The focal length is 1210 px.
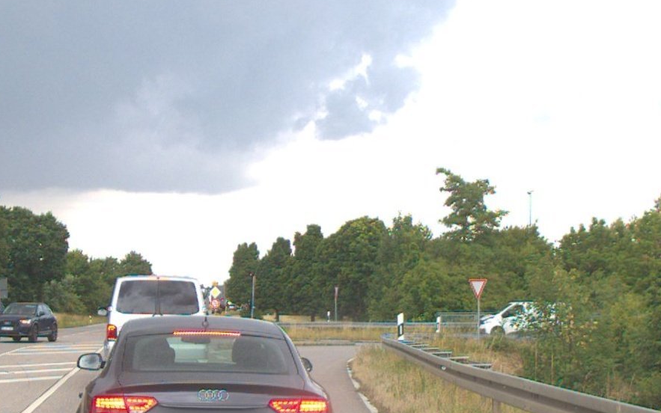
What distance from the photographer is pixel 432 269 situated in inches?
2900

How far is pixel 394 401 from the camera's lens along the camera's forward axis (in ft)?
58.3

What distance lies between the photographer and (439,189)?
80.4m

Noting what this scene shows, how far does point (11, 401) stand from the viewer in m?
18.1

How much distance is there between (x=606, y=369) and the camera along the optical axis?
131 ft

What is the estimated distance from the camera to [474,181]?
3207 inches

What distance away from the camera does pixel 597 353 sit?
1586 inches

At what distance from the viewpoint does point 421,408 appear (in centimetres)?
1572

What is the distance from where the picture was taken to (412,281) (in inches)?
2924
